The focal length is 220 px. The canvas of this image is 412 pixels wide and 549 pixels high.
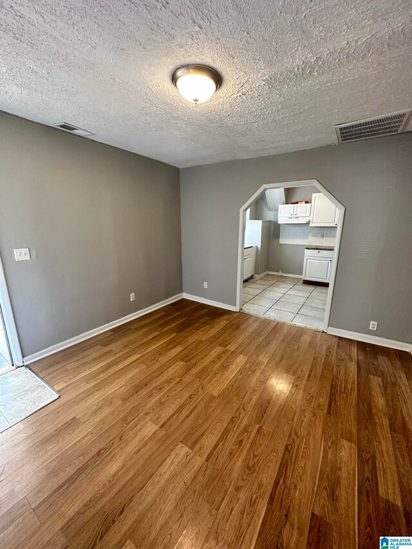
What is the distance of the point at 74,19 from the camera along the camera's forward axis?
3.42ft

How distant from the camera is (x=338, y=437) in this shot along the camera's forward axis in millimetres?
1573

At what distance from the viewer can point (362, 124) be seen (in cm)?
212

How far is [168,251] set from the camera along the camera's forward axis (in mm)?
3953

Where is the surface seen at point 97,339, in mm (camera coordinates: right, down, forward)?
(-1425, 854, 2871)

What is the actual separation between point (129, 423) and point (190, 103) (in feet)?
8.47

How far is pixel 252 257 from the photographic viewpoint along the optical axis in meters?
5.61

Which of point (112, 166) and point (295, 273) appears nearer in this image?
point (112, 166)

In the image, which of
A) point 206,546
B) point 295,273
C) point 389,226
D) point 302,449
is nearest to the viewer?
point 206,546

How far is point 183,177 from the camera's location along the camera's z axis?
12.9ft

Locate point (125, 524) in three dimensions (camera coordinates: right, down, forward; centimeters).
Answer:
(-41, 127, 111)

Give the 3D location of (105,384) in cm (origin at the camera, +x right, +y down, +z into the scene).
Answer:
(-96, 105, 209)

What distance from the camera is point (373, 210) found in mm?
2543

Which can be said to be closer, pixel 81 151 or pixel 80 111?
pixel 80 111

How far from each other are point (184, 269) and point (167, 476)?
328 cm

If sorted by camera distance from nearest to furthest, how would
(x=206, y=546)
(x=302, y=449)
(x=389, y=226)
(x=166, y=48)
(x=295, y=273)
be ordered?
(x=206, y=546)
(x=166, y=48)
(x=302, y=449)
(x=389, y=226)
(x=295, y=273)

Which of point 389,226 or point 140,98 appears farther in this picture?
point 389,226

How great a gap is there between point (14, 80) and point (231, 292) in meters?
3.32

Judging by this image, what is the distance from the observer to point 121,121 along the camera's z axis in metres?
2.12

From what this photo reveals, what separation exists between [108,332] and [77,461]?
177 centimetres

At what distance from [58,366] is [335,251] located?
3.55 m

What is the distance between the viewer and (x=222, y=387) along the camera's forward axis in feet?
6.71

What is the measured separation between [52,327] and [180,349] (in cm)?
151
